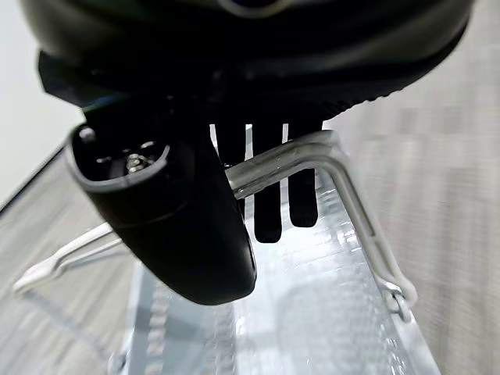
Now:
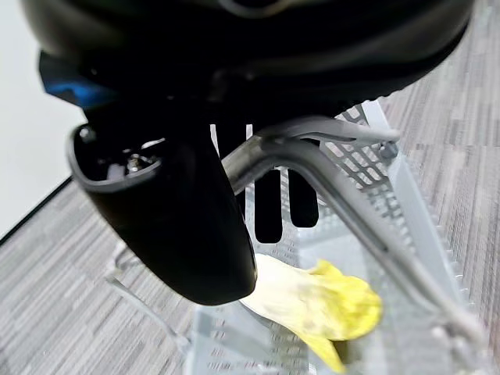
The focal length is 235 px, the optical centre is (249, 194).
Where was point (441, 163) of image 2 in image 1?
[394, 153]
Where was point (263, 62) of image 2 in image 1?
on the gripper
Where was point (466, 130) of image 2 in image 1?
[416, 118]
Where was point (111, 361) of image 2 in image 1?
out of view
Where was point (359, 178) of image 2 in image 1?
hidden
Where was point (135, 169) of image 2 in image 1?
on the gripper
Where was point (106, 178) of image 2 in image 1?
on the gripper
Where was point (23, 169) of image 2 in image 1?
out of view
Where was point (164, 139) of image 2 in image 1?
on the gripper
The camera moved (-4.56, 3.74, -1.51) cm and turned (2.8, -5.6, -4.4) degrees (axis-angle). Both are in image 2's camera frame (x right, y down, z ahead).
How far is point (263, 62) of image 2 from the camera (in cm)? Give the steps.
In image 1: it moves with the camera, so can't triangulate
Estimated depth: about 5.5 cm
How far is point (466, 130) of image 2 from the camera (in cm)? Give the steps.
In image 1: (416, 118)
Lens distortion: small
Without the rotation = (416, 118) rotated by (-2.8, 5.6, 4.4) degrees = (456, 140)
Parallax in x = 456 - 466 = -10 px
Pixels from centre = 456 - 249 = 207 px
Depth = (focal length * move right - pixels from centre * move ahead) / parallax = (235 * (-4.56) - 207 * (-1.51)) / (-10) = (-1071.6 - (-312.57)) / (-10) = -759.03 / (-10) = 75.9 cm
